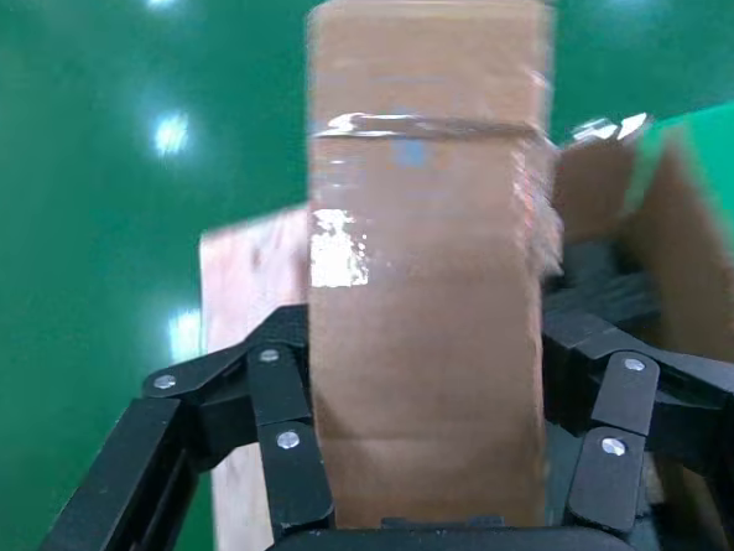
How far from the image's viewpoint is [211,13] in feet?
2.456

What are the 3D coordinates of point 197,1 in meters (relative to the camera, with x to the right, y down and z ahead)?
(-0.239, -0.386, 0.760)

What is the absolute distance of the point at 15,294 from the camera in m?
0.716

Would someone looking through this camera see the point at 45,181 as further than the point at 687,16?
Yes

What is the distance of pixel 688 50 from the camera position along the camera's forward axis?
0.561 metres

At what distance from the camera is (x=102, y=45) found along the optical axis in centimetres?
78.7

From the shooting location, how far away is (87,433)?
636 millimetres

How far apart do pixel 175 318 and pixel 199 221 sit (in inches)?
4.84

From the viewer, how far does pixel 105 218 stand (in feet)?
2.320

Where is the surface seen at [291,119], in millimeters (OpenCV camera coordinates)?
(-94, -194, 671)

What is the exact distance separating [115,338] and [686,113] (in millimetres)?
688

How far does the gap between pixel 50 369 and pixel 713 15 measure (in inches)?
34.14

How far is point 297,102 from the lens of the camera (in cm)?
67.5

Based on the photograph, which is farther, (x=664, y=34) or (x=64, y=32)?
(x=64, y=32)

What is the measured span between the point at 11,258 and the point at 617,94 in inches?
30.94

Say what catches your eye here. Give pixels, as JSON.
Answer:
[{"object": "box", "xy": [425, 245]}]

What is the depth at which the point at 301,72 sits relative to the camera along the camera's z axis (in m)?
0.686
